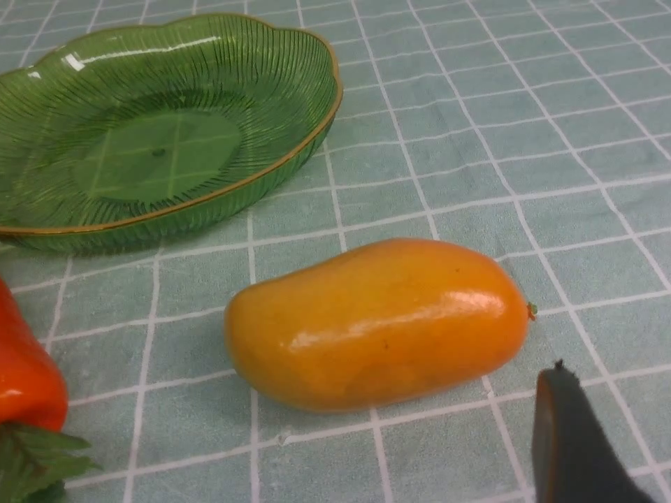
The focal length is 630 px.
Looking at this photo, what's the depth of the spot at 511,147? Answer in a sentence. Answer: The spot at 511,147 lies at roughly 37.7 cm from the camera.
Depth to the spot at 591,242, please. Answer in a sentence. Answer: The spot at 591,242 sits 30.5 cm from the camera.
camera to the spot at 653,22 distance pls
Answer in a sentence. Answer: The picture puts the spot at 653,22 at a depth of 47.6 cm.
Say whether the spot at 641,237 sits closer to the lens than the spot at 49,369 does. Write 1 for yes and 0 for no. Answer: 0
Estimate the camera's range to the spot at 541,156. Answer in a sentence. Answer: The scene depth at the spot at 541,156 is 36.5 cm.
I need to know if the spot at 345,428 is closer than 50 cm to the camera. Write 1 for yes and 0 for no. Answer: 1
